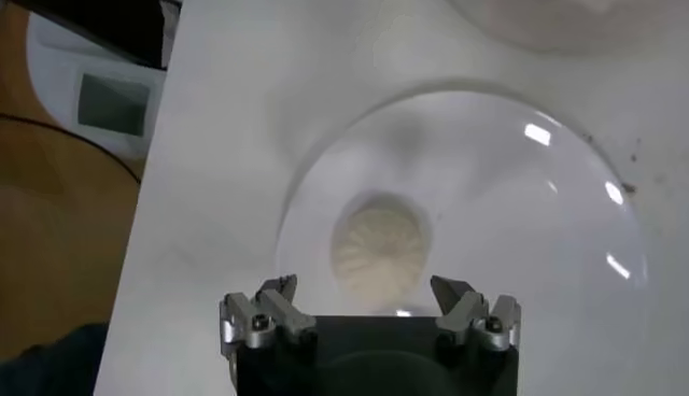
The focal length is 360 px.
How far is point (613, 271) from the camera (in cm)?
31.3
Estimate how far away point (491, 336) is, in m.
0.146
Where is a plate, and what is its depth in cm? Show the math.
Position in the image: (510, 189)
Edges: (309, 167), (645, 295)
Span in pixels = √((645 − 309)² + (295 − 167)²) = 360 px
Physical span ≈ 31.3 cm
Distance from the camera = focal length × physical span ÷ span in pixels = 360 × 31.3 ÷ 360 = 31.3 cm
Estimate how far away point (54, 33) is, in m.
0.877
